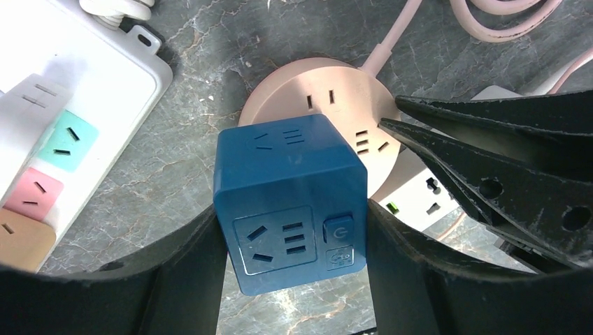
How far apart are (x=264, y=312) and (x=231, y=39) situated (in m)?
0.246

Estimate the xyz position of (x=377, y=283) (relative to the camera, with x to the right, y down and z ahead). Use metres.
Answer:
(0.030, 0.044, 0.117)

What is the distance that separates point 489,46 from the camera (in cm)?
20.1

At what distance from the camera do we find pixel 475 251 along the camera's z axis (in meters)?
0.296

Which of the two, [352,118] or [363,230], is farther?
[352,118]

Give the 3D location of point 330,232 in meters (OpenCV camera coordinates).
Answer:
(0.012, 0.026, 0.123)

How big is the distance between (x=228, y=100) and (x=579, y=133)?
0.557 ft

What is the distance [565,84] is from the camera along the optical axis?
0.729 ft

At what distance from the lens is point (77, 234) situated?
222 millimetres

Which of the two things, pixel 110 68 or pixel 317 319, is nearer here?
pixel 110 68

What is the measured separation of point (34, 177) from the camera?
166mm

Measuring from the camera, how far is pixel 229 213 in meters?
0.111

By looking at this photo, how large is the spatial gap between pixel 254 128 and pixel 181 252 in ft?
0.262

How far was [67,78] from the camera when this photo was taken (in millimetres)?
145

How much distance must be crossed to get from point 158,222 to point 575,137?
0.242 meters

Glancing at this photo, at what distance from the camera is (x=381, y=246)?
11.1 centimetres

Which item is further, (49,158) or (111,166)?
(111,166)
